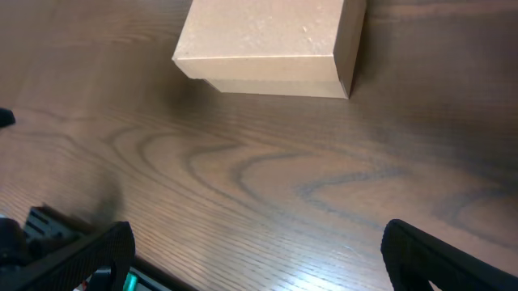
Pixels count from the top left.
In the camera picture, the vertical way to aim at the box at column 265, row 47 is up.
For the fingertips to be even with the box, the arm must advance 204 millimeters.
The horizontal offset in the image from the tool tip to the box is 7 millimeters to the right.
